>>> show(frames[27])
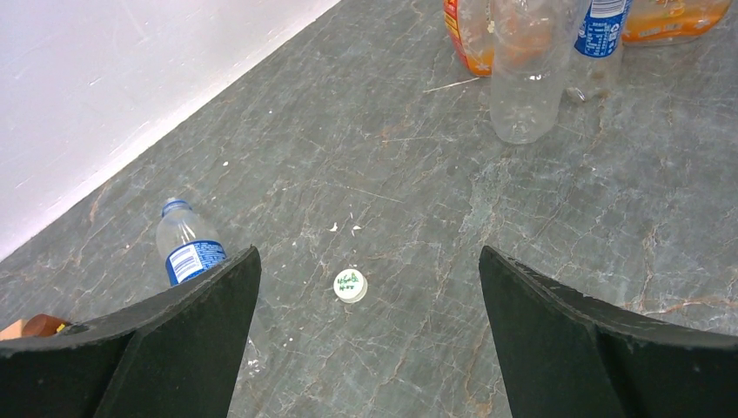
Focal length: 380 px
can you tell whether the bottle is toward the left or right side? Right.
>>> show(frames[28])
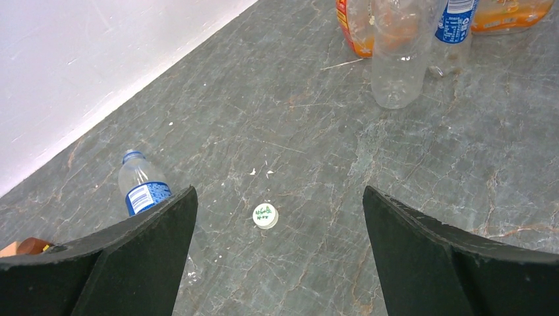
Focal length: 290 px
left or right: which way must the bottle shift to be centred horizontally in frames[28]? Left.
